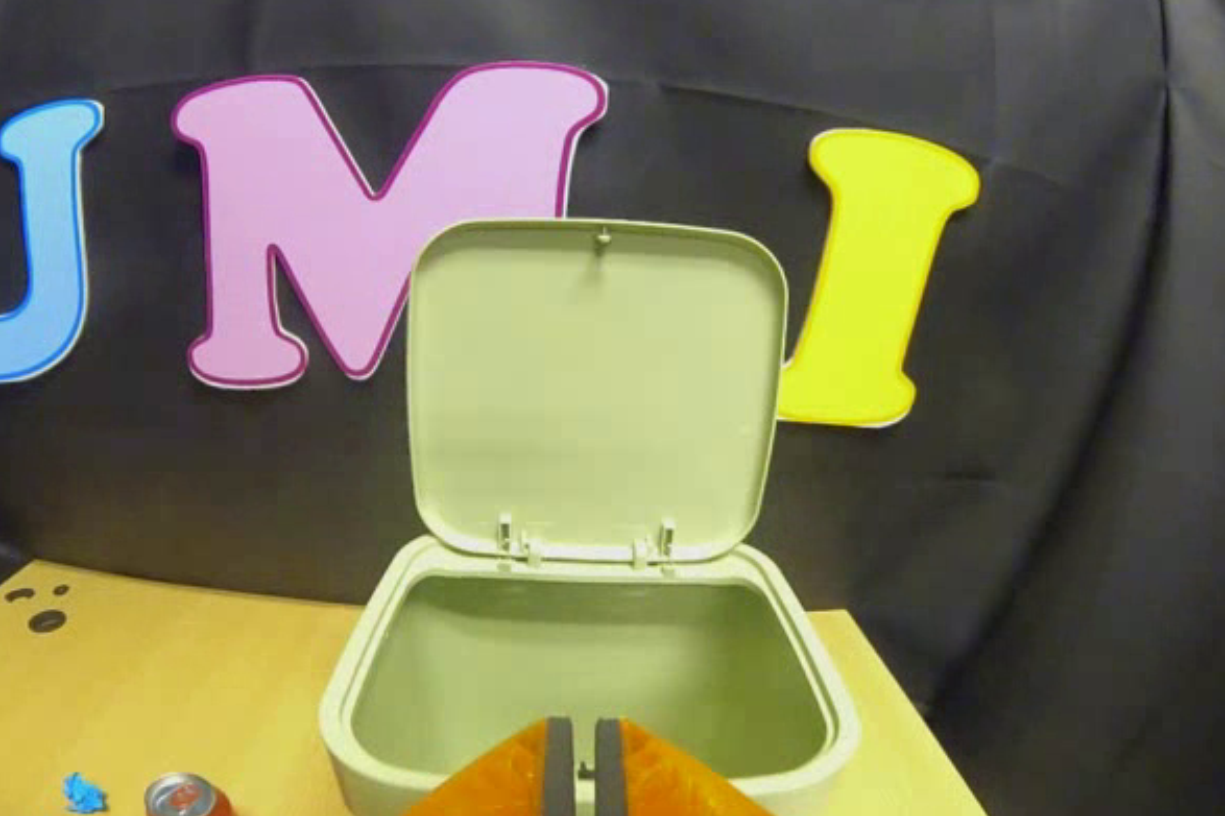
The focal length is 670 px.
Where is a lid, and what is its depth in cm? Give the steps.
Pixel: (591, 320)
Endpoints: (410, 379), (777, 400)
Span in the image = √((777 - 410)² + (400 - 379)²) = 368 px
Actual span ≈ 18.0 cm
Depth = focal length × actual span / span in the image = 670 × 18.0 / 368 = 32.8 cm
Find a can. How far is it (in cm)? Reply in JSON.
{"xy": [184, 804], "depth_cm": 31.0}
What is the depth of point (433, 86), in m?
0.424
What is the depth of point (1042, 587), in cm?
61.3
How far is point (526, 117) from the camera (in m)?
0.438
